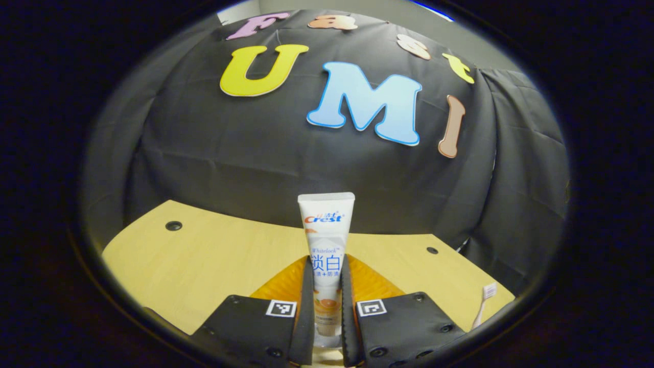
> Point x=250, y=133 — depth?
16.9 in.
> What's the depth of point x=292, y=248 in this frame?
15.9 in.
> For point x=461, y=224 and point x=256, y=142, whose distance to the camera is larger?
Point x=461, y=224.
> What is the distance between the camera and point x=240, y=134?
16.7 in.
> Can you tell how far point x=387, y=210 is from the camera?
21.7 in.
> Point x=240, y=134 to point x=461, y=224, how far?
36.1 in.
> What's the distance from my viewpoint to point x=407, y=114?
18.0 in.
